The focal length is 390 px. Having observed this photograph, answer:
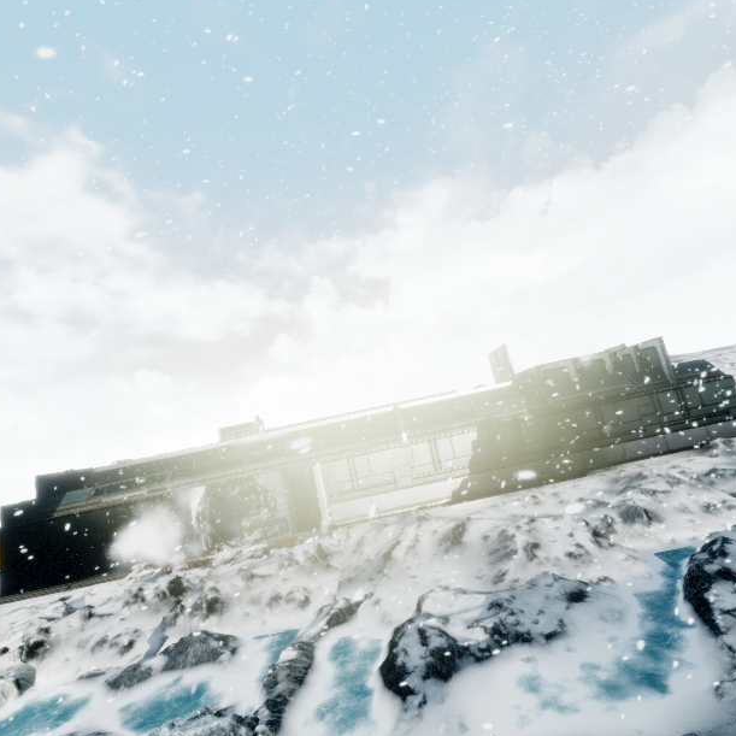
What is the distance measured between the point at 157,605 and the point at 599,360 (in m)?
20.6

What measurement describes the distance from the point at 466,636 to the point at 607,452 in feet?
38.4

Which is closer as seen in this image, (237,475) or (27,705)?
(27,705)

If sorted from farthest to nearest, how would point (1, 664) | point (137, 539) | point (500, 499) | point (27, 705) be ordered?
1. point (137, 539)
2. point (500, 499)
3. point (1, 664)
4. point (27, 705)

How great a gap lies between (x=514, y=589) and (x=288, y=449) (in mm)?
16875

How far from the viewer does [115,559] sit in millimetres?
16354

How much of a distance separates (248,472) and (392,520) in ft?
21.6

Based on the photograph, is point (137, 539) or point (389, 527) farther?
point (137, 539)

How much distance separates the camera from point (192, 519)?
16121 millimetres

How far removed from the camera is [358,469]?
16438 millimetres

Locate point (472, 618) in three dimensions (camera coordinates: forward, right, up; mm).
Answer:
(8483, 2347, -5651)

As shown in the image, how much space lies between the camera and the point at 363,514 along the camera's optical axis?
16.1 m

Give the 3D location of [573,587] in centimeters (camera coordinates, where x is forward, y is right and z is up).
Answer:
(881, 481, -516)

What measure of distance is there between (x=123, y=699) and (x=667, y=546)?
14068 mm

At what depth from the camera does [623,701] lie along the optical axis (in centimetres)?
590

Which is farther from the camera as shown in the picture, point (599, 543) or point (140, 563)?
point (140, 563)

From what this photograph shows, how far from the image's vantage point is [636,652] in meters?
6.96

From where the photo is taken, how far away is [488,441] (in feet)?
53.6

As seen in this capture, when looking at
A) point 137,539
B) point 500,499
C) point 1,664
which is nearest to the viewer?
point 1,664

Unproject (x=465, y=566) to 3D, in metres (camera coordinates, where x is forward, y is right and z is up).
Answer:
(10.94, 2.81, -5.78)

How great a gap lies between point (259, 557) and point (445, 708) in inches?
396

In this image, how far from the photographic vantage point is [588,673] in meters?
6.58

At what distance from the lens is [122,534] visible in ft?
54.2
